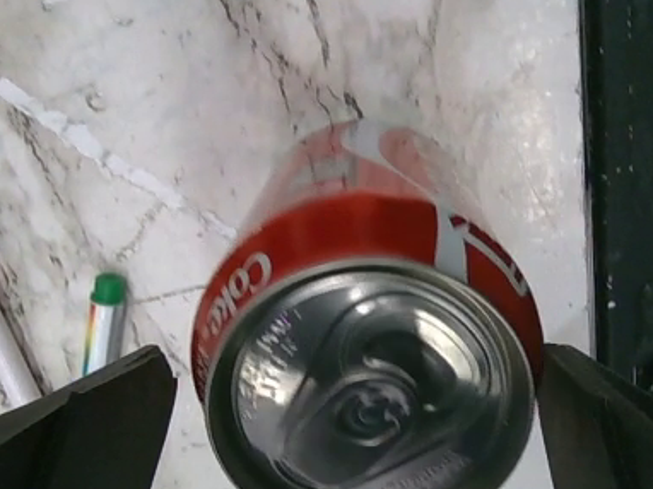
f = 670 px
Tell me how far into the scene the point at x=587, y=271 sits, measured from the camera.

8.6 inches

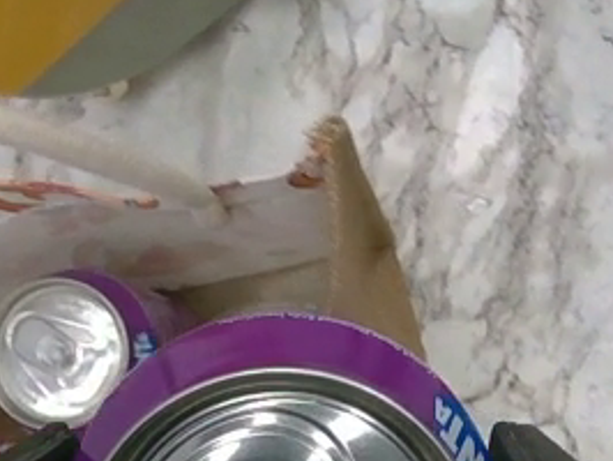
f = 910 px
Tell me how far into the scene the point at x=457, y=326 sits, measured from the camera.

16.3 inches

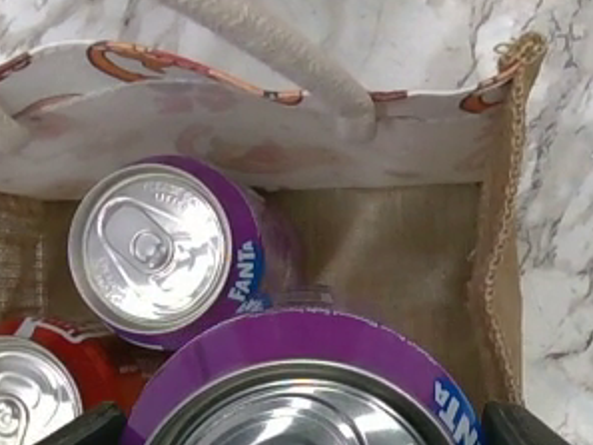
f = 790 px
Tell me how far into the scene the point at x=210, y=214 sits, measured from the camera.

10.0 inches

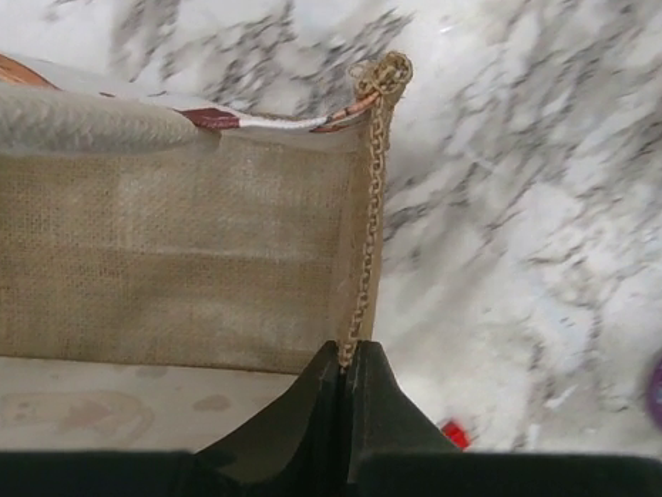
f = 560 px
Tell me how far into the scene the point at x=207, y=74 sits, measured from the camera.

10.8 inches

